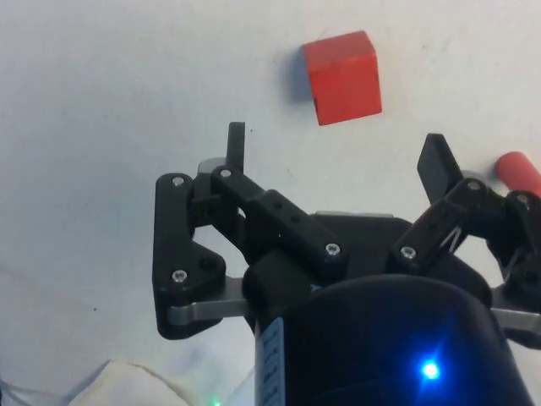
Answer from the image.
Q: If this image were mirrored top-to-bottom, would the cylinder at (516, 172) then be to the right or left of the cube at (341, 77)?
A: right
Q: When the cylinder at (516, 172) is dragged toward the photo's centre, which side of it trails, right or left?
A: right
